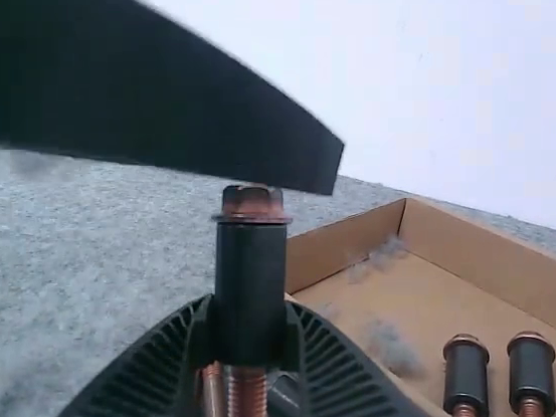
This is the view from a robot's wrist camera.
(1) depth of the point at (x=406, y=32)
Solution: Roughly 408 mm.
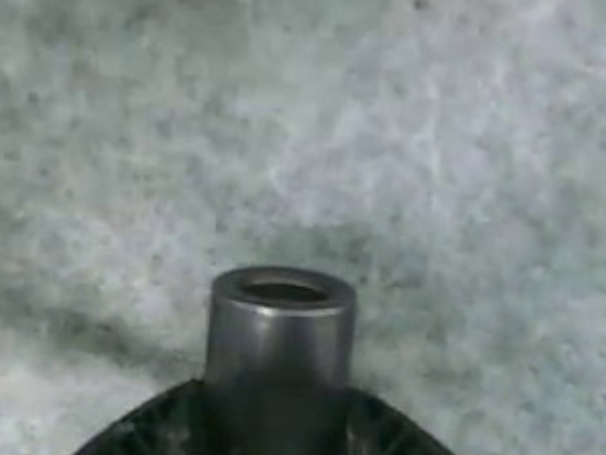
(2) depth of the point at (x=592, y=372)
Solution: Roughly 131 mm.
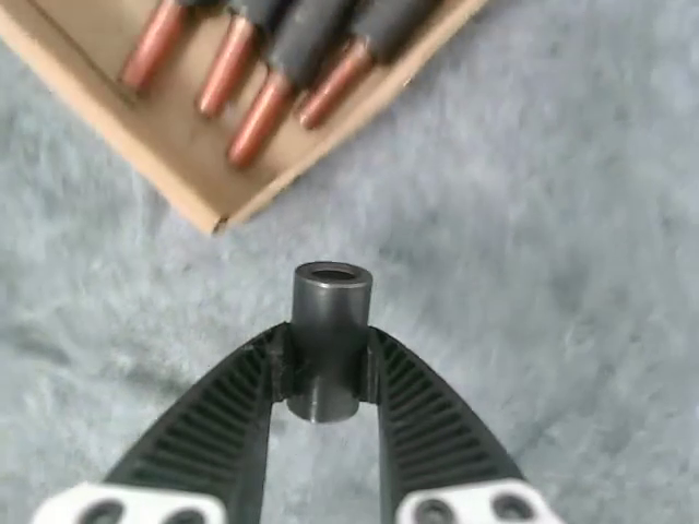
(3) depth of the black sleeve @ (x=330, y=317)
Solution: Roughly 111 mm.
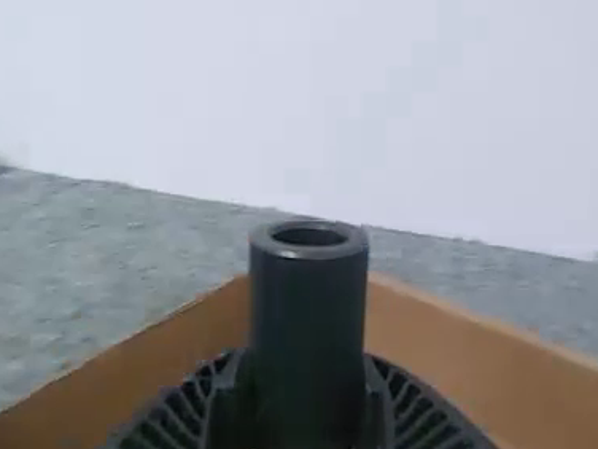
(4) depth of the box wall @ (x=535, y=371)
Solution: Roughly 252 mm.
